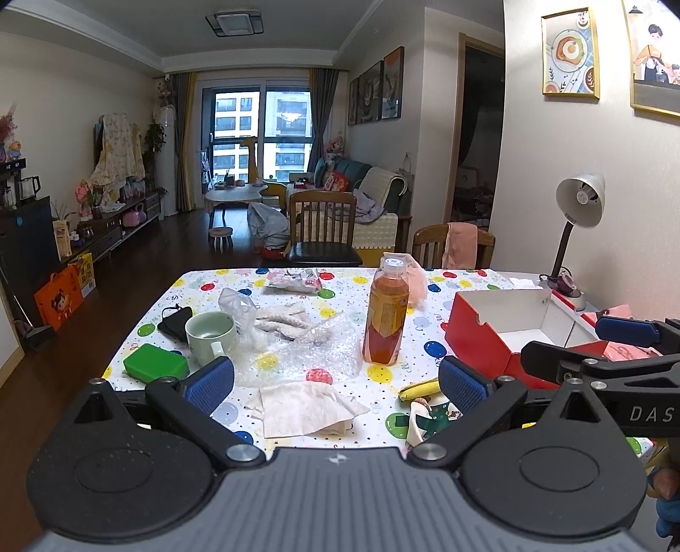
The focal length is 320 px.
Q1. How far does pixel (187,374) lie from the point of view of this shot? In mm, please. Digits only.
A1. 473

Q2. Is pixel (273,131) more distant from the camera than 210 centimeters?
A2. yep

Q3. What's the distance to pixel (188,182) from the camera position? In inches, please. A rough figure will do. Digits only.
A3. 176

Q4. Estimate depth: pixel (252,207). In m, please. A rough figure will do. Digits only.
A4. 2.74

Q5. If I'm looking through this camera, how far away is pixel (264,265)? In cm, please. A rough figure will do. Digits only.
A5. 282

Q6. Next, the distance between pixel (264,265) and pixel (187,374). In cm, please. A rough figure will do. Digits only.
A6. 240

